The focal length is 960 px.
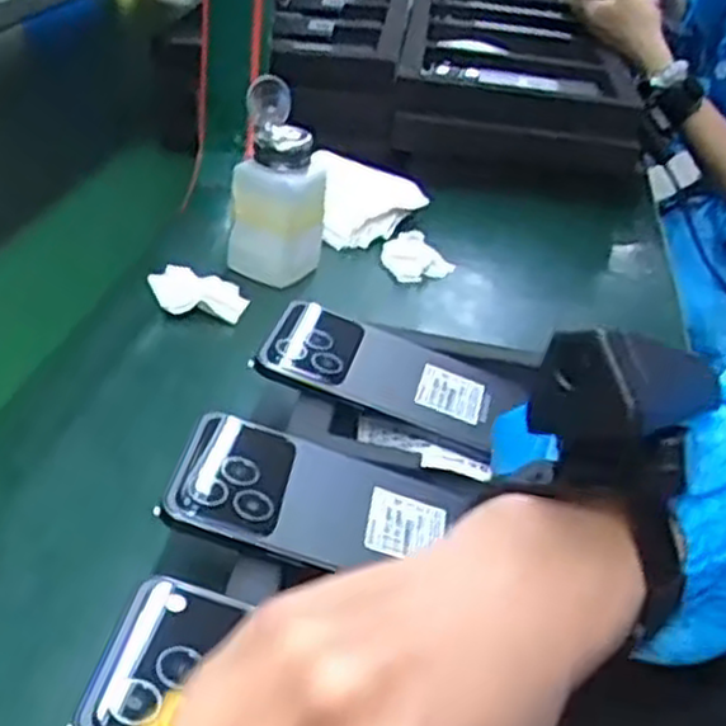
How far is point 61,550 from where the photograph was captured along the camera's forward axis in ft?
1.407

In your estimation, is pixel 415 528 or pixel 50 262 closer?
pixel 415 528

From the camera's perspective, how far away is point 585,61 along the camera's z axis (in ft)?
3.124

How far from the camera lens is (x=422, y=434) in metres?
0.500

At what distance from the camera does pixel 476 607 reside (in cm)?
24.2

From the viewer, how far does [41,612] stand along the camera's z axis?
39.8cm

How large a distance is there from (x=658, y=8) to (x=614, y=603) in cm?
87.1

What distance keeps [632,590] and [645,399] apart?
5.4cm

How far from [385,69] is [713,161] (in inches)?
17.22

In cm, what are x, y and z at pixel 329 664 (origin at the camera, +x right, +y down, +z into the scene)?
(-0.8, 6.9, 21.9)

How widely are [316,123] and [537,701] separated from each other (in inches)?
27.56

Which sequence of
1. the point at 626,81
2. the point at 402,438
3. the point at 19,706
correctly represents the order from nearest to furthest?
1. the point at 19,706
2. the point at 402,438
3. the point at 626,81

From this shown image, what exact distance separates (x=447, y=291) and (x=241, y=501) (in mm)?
323

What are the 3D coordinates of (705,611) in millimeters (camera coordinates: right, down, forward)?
(109, 80, 309)

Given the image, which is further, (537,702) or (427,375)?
(427,375)

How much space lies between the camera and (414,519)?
435 millimetres

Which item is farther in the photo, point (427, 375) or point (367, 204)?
point (367, 204)

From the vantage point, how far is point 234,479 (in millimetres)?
418

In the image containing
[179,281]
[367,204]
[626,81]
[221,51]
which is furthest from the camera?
[626,81]

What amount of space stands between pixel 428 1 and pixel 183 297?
588 mm

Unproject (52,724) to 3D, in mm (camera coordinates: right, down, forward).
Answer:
(-113, 132, 348)

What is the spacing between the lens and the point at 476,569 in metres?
0.255

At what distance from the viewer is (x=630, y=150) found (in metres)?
0.845
